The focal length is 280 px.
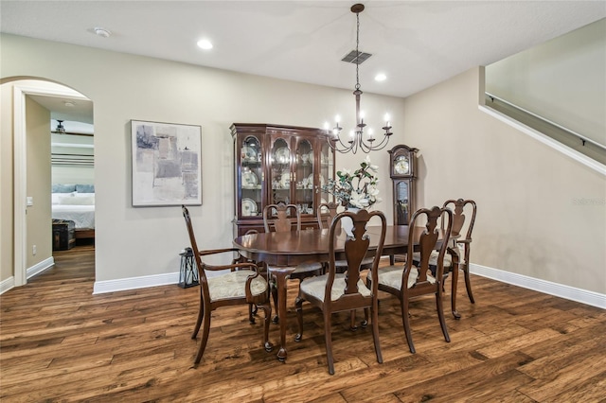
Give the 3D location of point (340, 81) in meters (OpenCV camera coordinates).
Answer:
(0.58, -1.86, 4.40)

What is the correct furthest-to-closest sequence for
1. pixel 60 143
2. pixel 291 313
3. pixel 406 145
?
pixel 60 143
pixel 406 145
pixel 291 313

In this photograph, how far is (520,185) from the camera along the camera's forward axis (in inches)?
139

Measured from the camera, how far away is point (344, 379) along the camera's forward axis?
173cm

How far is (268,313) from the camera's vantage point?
2.04 m

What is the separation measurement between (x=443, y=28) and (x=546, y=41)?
4.65ft

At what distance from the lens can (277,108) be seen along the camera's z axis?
4.28m

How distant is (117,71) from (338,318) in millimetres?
3797

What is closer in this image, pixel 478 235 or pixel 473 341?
pixel 473 341

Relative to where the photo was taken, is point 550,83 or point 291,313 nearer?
point 291,313

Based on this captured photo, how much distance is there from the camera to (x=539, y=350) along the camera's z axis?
6.71ft

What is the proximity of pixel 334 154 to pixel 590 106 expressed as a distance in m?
3.12

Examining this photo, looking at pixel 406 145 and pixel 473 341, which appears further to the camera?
pixel 406 145

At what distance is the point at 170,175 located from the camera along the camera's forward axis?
12.0 feet

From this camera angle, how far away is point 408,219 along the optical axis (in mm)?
4926

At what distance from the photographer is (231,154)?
401cm

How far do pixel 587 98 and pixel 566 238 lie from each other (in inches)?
69.3

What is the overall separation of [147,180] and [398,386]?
343 cm

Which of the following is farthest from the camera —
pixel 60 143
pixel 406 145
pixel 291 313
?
pixel 60 143

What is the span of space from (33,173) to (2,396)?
370cm

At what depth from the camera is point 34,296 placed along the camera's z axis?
329cm

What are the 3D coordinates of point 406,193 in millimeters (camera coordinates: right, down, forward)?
(1779, -138, 4871)

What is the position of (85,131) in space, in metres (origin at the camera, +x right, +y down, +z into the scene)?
(-5.56, -1.78, 7.26)
